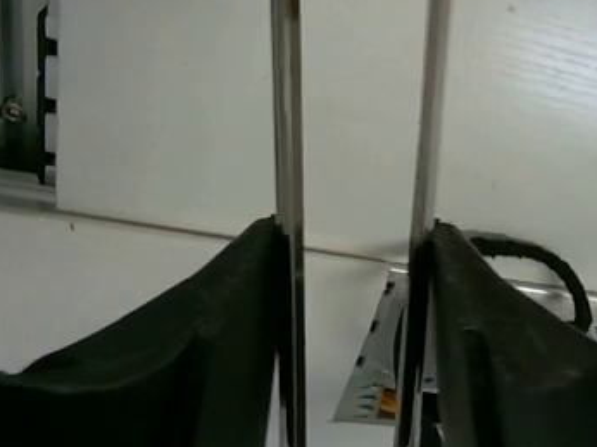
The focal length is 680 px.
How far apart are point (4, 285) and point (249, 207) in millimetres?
129

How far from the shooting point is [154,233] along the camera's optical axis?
333 mm

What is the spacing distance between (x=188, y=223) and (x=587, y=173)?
0.192 meters

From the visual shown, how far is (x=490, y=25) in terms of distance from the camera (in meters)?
0.260

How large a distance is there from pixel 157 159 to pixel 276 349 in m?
0.192

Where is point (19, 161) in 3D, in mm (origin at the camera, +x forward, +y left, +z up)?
(361, 140, 32)

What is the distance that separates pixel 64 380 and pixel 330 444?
39.7 centimetres

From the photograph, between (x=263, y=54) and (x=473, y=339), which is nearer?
(x=473, y=339)

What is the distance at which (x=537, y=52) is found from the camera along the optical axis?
26.8 centimetres

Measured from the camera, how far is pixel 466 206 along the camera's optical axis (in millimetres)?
322

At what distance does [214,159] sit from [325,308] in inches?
4.12

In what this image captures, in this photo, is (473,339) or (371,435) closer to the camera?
(473,339)

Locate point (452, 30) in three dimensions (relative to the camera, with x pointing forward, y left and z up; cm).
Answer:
(26.3, -6.2, 7.8)

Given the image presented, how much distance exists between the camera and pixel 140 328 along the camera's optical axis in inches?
3.67

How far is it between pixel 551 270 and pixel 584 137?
0.083 meters

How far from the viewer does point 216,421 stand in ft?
0.301

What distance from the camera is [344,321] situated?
37.0cm

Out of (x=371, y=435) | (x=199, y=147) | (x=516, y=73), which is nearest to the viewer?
(x=516, y=73)

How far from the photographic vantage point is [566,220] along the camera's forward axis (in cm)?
32.6

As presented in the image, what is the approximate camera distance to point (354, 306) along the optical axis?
0.362m

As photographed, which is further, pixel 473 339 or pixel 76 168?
pixel 76 168

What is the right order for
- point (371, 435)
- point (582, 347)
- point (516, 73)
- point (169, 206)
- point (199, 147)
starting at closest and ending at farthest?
1. point (582, 347)
2. point (516, 73)
3. point (199, 147)
4. point (169, 206)
5. point (371, 435)

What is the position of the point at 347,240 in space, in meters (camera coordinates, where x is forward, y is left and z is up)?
(0.336, -0.025, -0.008)
